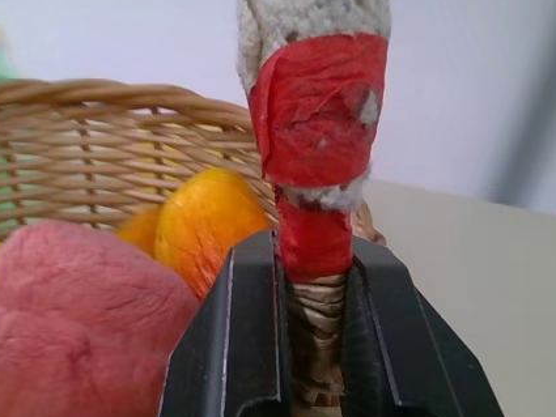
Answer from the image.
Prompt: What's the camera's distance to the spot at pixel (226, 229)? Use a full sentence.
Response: The distance from the camera to the spot at pixel (226, 229) is 17.9 centimeters.

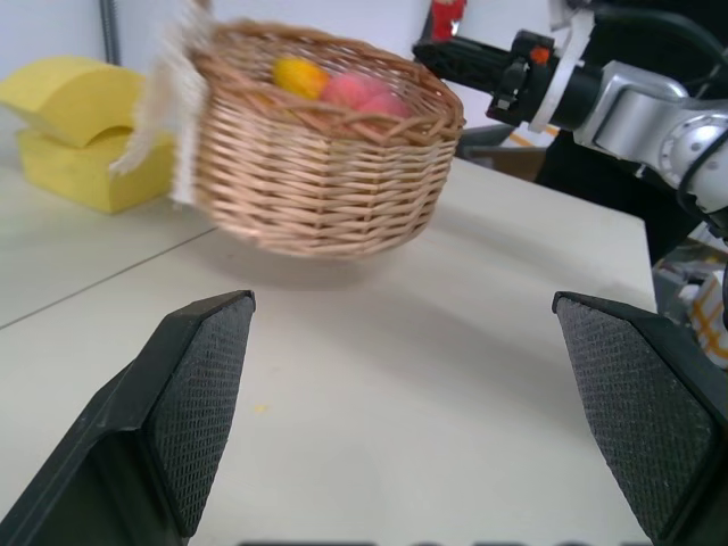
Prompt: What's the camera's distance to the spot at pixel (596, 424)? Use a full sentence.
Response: The distance from the camera to the spot at pixel (596, 424) is 8.8 centimeters.

